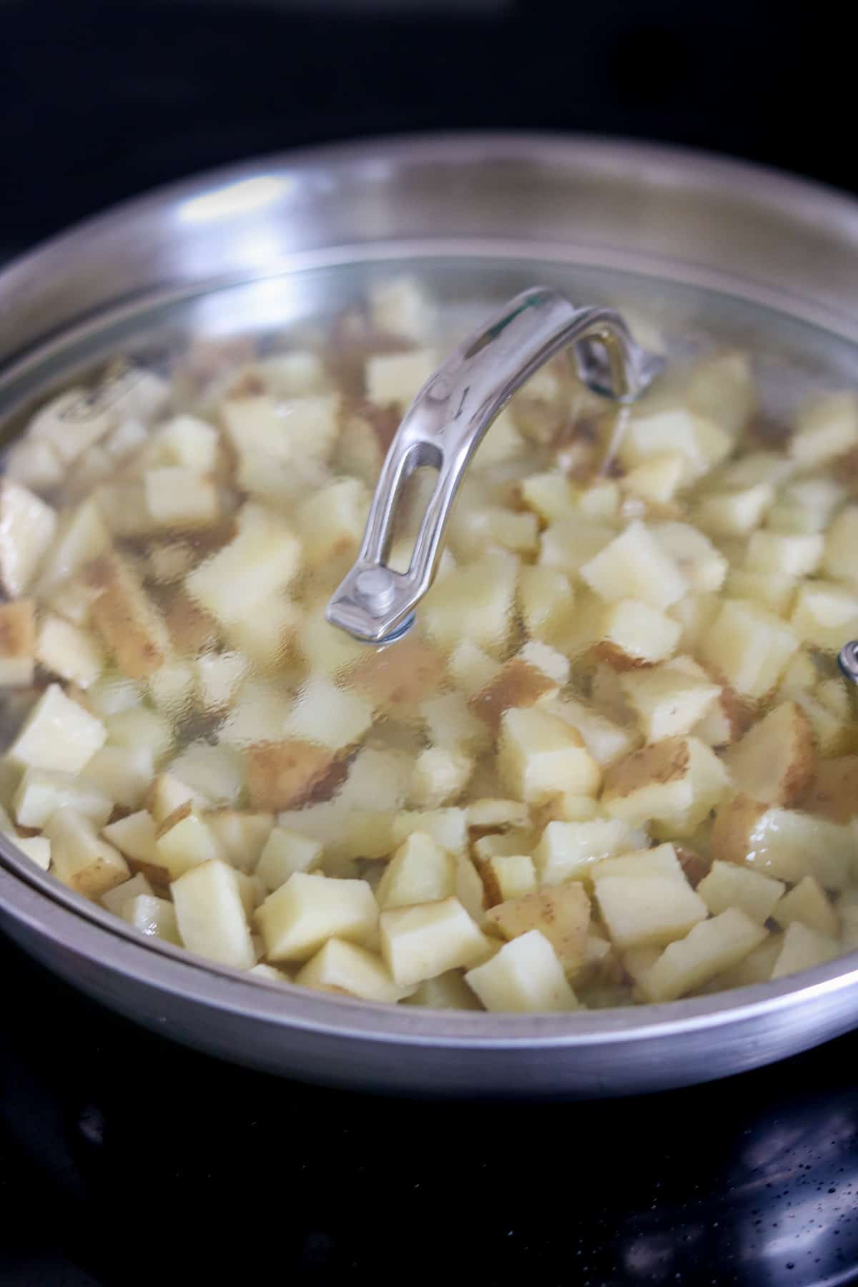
How far are the diced potato @ (701, 955) and the potato piece with brown skin @ (128, 617) from each other?
=> 15.0 cm
Say the depth of the point at (7, 853).
=> 37.6 cm
Estimate the true distance between the point at (7, 853) and the point at (743, 696).
=> 16.1 cm
From the camera, how far is the diced potato @ (701, 955)?
=> 37.0 cm
Q: distance between the point at (679, 633) and the point at (181, 589)?
=> 11.5 cm
From this vantage point, how far off is the potato piece with brown skin @ (128, 617)?
=> 42.1 cm
How much distance separates the camera from the point at (679, 633)?
=> 41.7 cm
